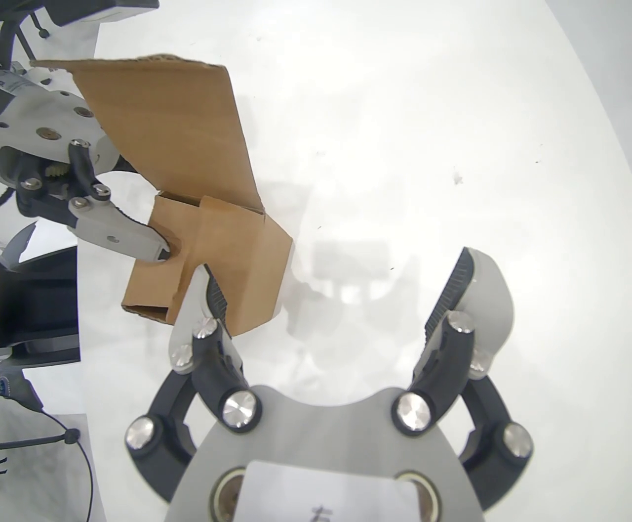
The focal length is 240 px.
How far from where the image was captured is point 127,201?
240 millimetres

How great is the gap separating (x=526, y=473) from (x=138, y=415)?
343 mm

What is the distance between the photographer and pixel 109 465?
0.198 m

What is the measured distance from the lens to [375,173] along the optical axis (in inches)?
8.75

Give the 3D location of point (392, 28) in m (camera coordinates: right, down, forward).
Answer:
(0.073, -0.240, 0.248)

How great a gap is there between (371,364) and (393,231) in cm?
11.5

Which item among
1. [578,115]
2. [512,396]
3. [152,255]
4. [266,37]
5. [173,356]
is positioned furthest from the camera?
[266,37]

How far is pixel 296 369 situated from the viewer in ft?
0.655

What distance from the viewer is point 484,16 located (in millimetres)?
243

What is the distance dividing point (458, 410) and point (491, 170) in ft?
0.686

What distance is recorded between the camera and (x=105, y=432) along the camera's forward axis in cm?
20.4

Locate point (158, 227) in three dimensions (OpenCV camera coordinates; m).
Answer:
(-0.105, -0.013, 0.143)

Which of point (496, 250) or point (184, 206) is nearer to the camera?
point (184, 206)

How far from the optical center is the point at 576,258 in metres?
0.195

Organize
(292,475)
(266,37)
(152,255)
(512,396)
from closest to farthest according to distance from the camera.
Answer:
(292,475), (152,255), (512,396), (266,37)

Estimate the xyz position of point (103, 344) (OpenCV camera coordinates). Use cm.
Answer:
(-22.5, 9.8, 21.8)

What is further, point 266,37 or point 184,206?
point 266,37

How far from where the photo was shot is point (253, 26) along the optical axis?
0.264 m

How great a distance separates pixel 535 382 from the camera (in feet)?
0.599

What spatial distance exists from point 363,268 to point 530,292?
0.140 meters

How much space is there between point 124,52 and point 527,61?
48.0cm

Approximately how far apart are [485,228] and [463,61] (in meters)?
0.178

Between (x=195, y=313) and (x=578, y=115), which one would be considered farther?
(x=578, y=115)
